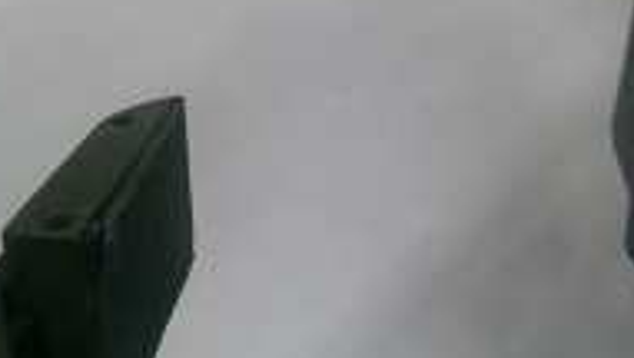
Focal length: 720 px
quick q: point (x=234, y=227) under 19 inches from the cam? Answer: Yes.
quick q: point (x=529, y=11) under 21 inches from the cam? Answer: Yes.
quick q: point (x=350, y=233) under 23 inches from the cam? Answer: Yes.
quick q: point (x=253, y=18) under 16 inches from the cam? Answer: Yes.
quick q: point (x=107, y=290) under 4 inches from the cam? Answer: Yes.
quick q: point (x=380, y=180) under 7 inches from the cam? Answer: No.
